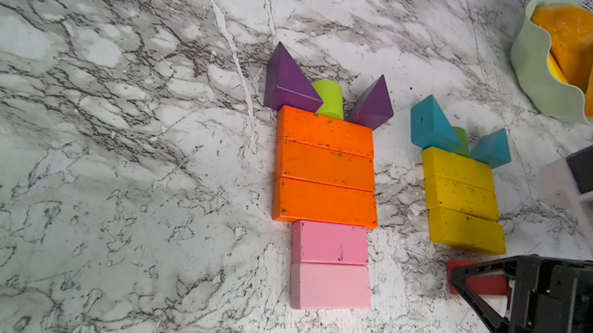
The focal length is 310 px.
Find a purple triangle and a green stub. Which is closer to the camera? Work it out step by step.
Purple triangle: at (288, 85), depth ≈ 24.0 cm
Green stub: at (328, 89), depth ≈ 27.1 cm
Compare the depths: 24.0 < 27.1
Closer to the camera: purple triangle
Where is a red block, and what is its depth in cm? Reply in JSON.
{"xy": [486, 284], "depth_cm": 24.4}
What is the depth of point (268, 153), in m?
0.25
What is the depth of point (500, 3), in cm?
49.5
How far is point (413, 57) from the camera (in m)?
0.36
